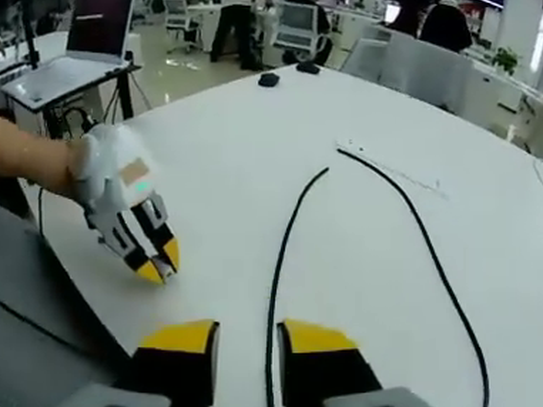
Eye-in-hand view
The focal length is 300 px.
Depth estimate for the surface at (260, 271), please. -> around 38.7 centimetres
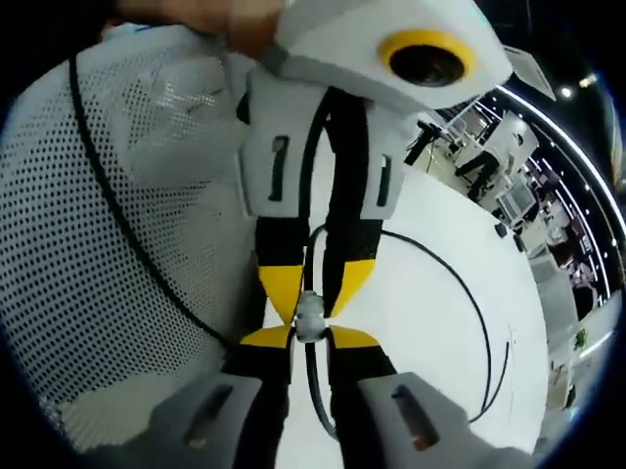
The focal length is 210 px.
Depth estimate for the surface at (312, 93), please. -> around 6.0 centimetres
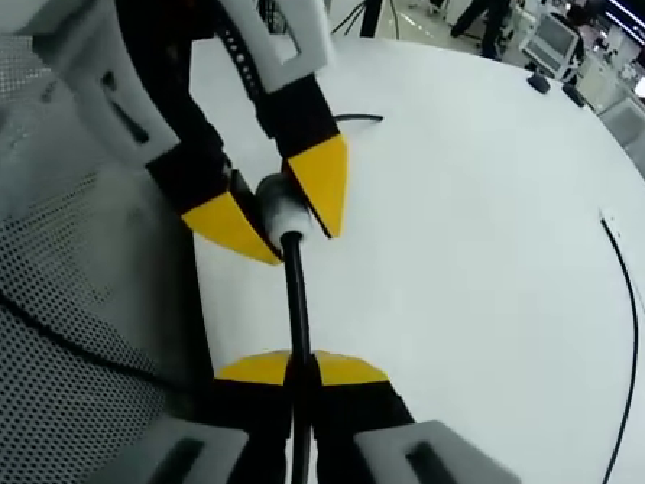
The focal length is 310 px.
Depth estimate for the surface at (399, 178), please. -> around 28.5 centimetres
